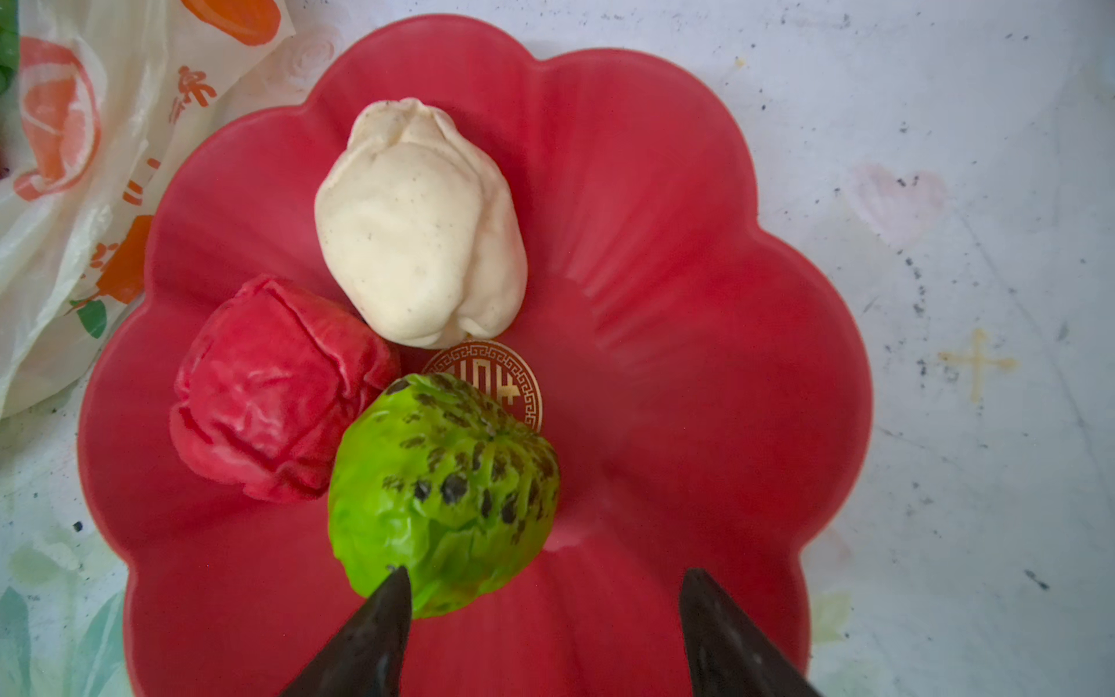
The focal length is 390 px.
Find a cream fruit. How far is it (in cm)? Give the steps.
Pixel: (417, 223)
Edges: (320, 247), (512, 201)
Apparent span = √((512 - 320)² + (247 - 201)²) = 197 px
Physical span ≈ 6.2 cm
Distance = focal length × physical span / apparent span = 390 × 6.2 / 197 = 12.3 cm
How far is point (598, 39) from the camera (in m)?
0.186
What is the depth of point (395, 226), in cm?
11.5
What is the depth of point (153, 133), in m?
0.154
